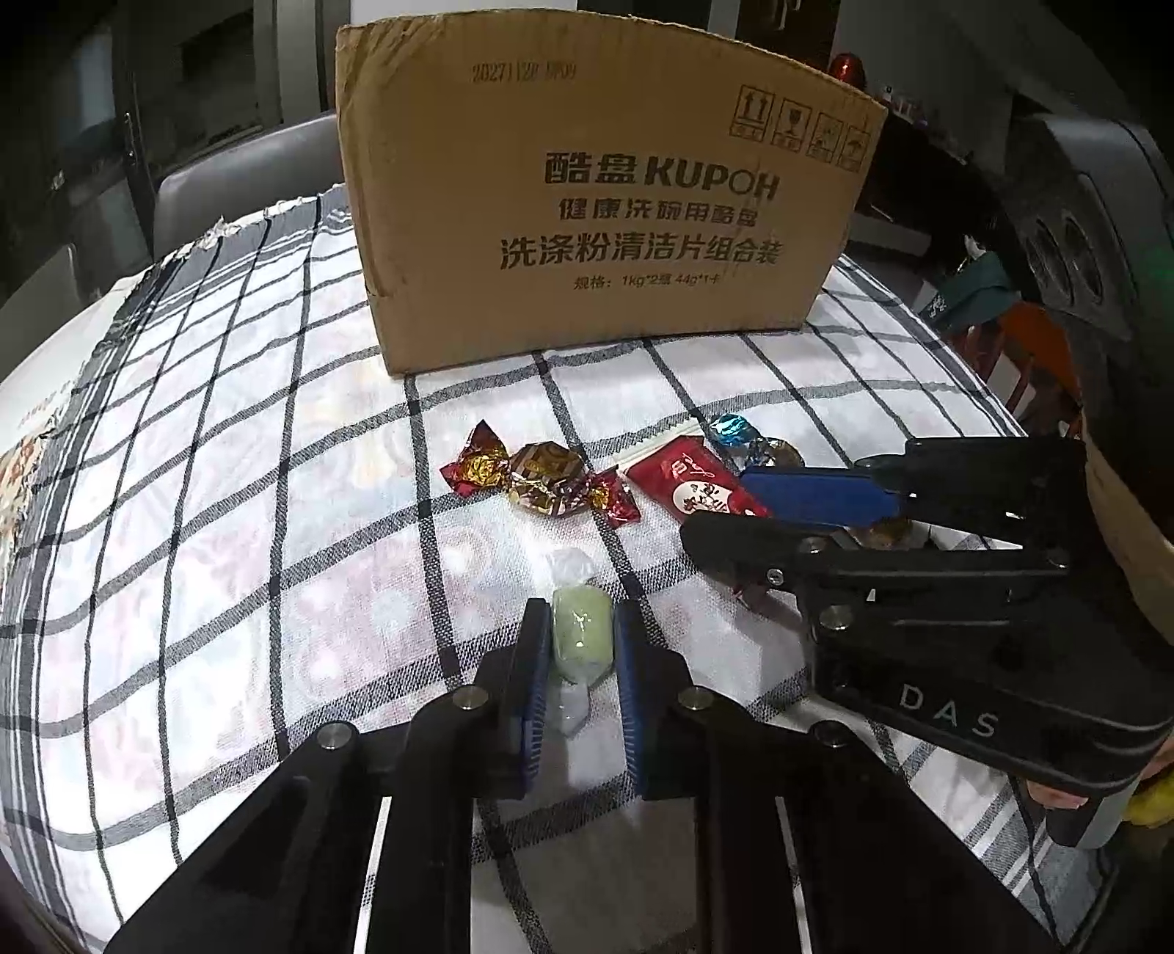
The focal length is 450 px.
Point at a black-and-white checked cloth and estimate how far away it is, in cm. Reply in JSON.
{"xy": [250, 558], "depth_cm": 12.9}
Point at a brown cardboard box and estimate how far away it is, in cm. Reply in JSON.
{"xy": [556, 177], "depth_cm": 12.7}
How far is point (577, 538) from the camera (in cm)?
14.6
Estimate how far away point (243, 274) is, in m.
0.26
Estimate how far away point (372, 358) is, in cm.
19.2
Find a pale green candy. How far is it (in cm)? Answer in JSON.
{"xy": [580, 607], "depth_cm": 12.1}
